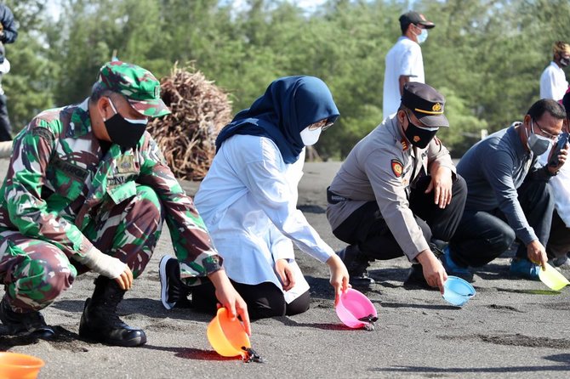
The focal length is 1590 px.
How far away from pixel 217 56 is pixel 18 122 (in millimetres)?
11015

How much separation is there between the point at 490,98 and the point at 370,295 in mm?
49654

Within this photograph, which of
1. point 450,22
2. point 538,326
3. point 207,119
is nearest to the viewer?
point 538,326

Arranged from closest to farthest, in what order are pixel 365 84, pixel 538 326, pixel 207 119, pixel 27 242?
1. pixel 27 242
2. pixel 538 326
3. pixel 207 119
4. pixel 365 84

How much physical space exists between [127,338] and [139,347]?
0.07 metres

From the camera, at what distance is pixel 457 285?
304 inches

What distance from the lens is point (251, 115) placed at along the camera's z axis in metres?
7.57

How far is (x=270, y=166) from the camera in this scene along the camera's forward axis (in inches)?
275

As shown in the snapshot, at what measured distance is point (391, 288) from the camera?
29.2ft

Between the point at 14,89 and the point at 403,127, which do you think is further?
the point at 14,89

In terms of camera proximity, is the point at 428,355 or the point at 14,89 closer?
the point at 428,355

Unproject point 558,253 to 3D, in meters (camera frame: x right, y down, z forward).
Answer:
(1.78, 0.42, 10.33)

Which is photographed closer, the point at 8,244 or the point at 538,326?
the point at 8,244

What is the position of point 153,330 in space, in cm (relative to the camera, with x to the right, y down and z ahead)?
(-54, 57, 649)

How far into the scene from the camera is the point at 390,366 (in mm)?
5715

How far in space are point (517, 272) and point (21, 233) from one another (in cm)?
506

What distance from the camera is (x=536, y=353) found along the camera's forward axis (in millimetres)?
6158

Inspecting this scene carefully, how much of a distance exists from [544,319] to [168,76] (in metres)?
12.5

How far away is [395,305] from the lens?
8.06 meters

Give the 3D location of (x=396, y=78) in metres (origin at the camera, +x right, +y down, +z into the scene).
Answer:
(0.93, -0.92, 13.25)

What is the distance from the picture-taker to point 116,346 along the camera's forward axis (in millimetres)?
5874

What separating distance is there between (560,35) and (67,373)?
48.0 m

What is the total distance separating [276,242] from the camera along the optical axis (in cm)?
762
